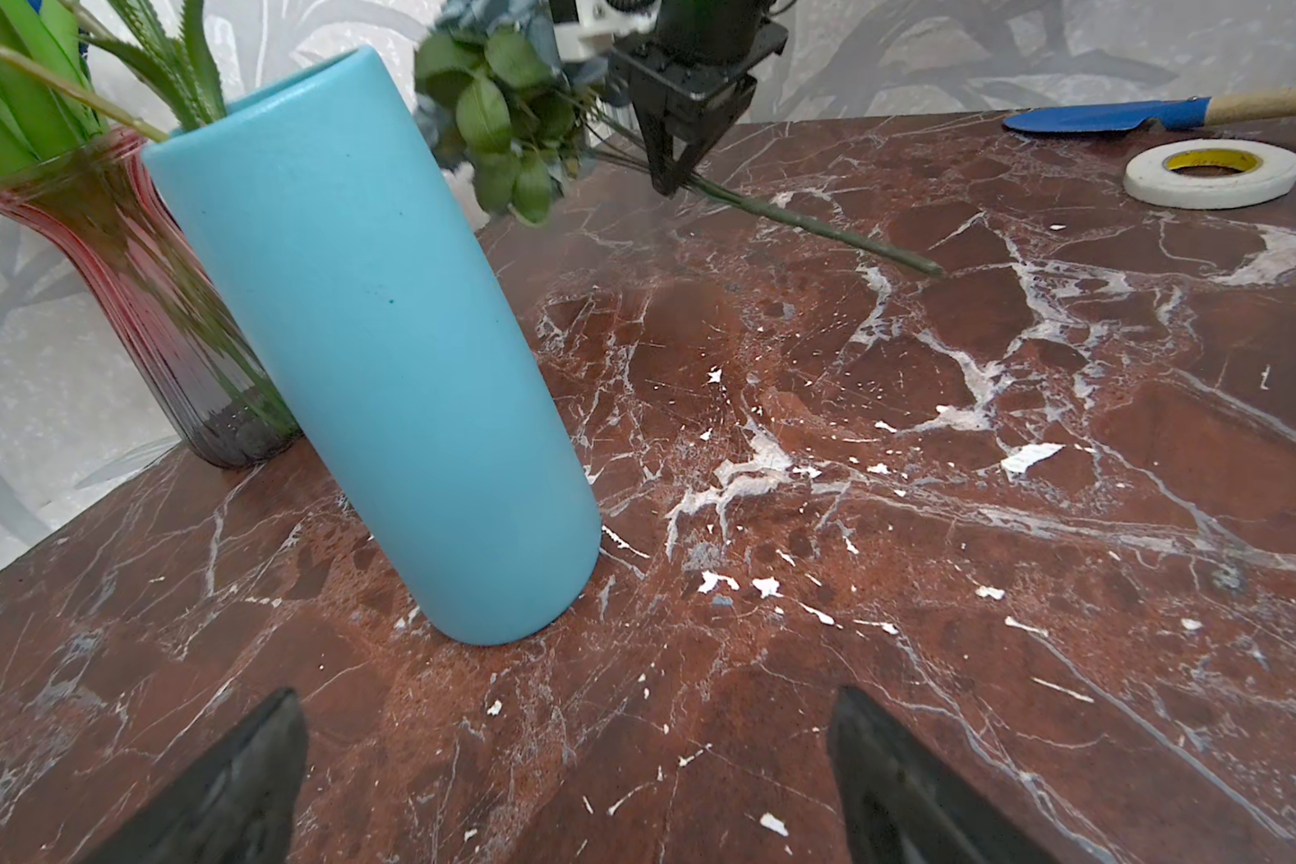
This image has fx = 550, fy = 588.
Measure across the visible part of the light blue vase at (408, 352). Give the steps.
True size ≈ 8.1 cm
Edges: (294, 414), (505, 300)
Apparent size = √((505 - 294)² + (414 - 300)²) = 240 px
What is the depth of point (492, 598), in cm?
23.6
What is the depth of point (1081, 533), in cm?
22.1
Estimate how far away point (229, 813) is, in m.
0.074
